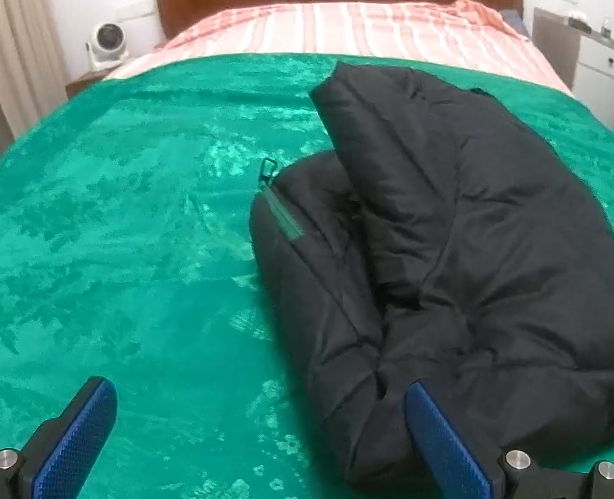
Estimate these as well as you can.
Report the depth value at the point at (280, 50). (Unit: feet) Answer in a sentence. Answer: The camera depth at the point at (280, 50) is 4.0ft.
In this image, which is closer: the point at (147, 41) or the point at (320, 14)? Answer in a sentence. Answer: Comparing the point at (147, 41) and the point at (320, 14), the smaller distance from the camera belongs to the point at (320, 14).
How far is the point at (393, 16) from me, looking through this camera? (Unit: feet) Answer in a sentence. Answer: The range from the camera to the point at (393, 16) is 4.5ft.
